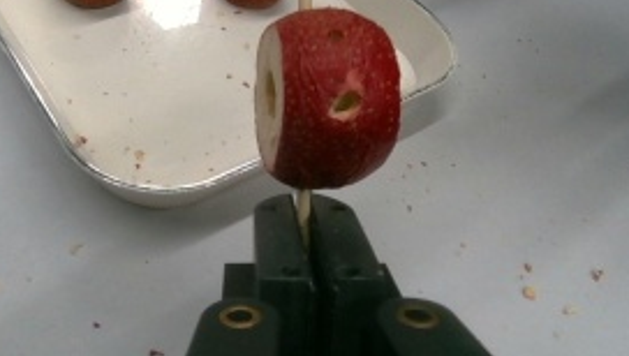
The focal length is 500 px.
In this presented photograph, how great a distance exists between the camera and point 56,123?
0.421ft

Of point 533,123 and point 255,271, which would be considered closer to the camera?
point 255,271

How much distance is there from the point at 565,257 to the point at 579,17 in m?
0.16

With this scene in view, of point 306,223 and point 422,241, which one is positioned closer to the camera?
point 306,223

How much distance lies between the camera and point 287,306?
0.07m

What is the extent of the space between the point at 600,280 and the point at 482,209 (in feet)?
0.14

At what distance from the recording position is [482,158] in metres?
0.20

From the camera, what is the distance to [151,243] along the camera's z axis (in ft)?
0.44

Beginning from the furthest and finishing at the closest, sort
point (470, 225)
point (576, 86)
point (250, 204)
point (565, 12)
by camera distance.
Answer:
point (565, 12) → point (576, 86) → point (470, 225) → point (250, 204)

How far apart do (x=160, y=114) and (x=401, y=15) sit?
0.364 ft

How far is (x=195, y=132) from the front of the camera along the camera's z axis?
0.524ft

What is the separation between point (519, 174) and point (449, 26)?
0.09 m

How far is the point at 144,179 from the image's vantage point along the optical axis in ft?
0.47

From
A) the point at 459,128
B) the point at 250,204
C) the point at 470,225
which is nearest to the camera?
the point at 250,204

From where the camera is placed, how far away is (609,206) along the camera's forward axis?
0.20m

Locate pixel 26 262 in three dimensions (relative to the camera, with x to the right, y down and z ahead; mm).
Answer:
(-75, 22, 121)

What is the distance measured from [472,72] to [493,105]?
1.9cm

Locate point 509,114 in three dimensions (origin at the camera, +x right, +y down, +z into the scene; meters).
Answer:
(0.078, -0.025, 0.216)

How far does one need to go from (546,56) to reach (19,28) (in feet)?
0.74

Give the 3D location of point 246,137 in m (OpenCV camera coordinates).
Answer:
(-0.023, -0.013, 0.165)

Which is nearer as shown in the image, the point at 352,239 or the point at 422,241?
the point at 352,239

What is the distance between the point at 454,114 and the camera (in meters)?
0.21

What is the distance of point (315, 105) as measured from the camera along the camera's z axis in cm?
6.9
